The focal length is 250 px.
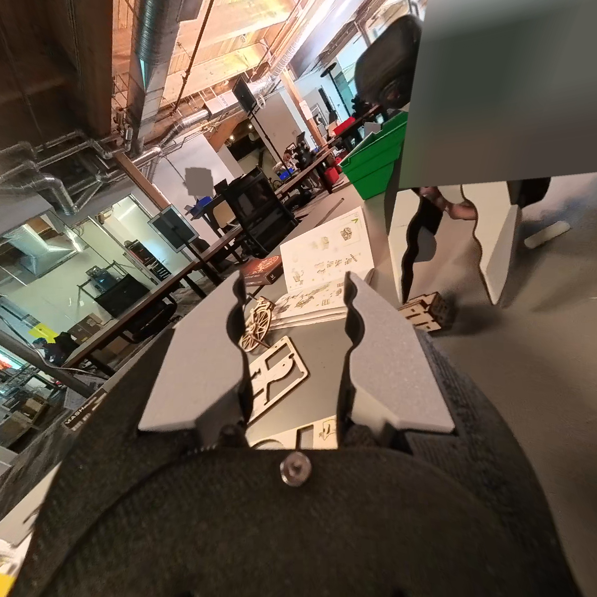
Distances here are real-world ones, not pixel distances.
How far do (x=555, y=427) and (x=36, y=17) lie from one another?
15.702ft

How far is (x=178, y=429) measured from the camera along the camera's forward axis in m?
0.061

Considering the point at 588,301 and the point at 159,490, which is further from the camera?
the point at 588,301

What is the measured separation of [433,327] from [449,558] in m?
0.176

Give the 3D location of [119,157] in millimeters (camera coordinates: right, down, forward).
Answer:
(-3052, -2405, 4272)

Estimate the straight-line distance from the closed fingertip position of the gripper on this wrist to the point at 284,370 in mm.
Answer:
154

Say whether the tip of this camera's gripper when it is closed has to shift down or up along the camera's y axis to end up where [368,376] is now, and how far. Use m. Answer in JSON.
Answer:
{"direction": "down", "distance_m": 0.038}

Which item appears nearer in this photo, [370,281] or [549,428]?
[549,428]

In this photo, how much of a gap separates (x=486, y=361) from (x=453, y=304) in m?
0.062

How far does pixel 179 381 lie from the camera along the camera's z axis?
0.072 m

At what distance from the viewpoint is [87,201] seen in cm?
462.4

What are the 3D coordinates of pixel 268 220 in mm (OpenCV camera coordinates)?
(-277, -715, 2308)

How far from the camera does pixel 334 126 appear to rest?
4948 mm

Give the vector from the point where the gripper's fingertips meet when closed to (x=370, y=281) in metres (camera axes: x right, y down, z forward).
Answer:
(0.090, -0.006, 0.162)

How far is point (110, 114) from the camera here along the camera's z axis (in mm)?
3637

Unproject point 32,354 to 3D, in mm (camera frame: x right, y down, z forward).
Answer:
(-565, 119, 532)

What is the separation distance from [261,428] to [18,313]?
7.073 metres

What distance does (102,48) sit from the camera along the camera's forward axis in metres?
2.672

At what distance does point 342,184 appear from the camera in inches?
34.23

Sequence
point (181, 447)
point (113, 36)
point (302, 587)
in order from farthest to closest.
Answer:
point (113, 36), point (181, 447), point (302, 587)

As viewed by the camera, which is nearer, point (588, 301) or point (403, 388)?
point (403, 388)

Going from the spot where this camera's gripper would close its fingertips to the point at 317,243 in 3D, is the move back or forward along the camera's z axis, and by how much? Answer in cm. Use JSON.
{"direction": "forward", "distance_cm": 23.9}

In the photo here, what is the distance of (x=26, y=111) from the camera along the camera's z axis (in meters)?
3.278

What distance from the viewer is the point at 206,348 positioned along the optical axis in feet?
0.273

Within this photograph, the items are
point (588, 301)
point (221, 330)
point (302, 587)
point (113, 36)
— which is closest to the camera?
point (302, 587)

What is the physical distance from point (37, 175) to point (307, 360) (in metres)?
5.288

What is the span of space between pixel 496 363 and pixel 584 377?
36 mm
